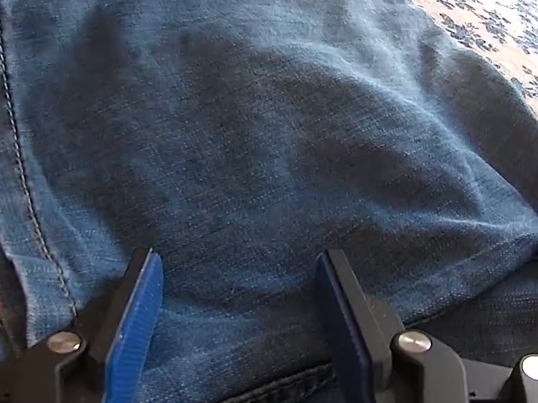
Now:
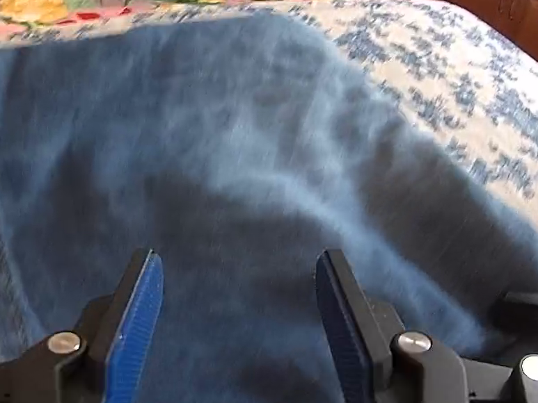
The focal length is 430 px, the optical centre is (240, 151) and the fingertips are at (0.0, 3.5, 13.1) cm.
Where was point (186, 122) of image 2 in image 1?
out of view
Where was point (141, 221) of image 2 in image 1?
[174, 75]
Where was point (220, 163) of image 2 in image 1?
[263, 28]
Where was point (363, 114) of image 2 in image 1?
[403, 16]
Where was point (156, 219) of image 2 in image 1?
[192, 74]
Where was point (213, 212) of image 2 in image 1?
[256, 70]
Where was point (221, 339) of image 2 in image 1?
[263, 208]
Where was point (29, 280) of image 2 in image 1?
[41, 138]
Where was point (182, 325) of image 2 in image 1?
[217, 192]
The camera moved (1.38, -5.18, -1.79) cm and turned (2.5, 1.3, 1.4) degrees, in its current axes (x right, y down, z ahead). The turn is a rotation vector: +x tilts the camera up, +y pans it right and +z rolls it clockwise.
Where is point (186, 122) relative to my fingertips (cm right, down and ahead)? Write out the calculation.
Same point in image 1: out of view, so can't triangulate
Depth by eye ≈ 21.7 cm
Right of the camera = (x − centre x) × depth ÷ focal length = (186 − 240) × 21.7 ÷ 430 = -2.7 cm
Down from the camera = (y − centre y) × depth ÷ focal length = (122 − 151) × 21.7 ÷ 430 = -1.5 cm
Offset = (right, down, depth) − fingertips = (-2.7, -1.5, 21.7) − (0.0, 3.5, 13.1) = (-2.7, -5.0, 8.6) cm
Would closing now pinch that exact spot? no
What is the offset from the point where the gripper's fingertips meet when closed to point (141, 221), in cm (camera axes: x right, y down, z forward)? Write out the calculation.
Same point in image 1: (174, 75)
Lens distortion: small
Without the rotation = (174, 75) rotated by (-2.5, -1.3, -1.4) degrees = (163, 96)
Parallax in y = 96 − 221 = -125 px
Pixels from centre = 96 − 151 = -55 px
Depth = (focal length × move down − pixels from centre × move ahead) ÷ parallax = (430 × (-5.18) − (-55) × (-1.79)) ÷ (-125) = (-2227.4 − 98.45) ÷ (-125) = -2325.85 ÷ (-125) = 18.6 cm
Right of the camera = (x − centre x) × depth ÷ focal length = (141 − 240) × 18.6 ÷ 430 = -4.3 cm
Down from the camera = (y − centre y) × depth ÷ focal length = (221 − 151) × 18.6 ÷ 430 = 3.0 cm
Offset = (right, down, depth) − fingertips = (-4.3, 3.0, 18.6) − (0.0, 3.5, 13.1) = (-4.3, -0.5, 5.5) cm
Would closing now pinch that exact spot? no
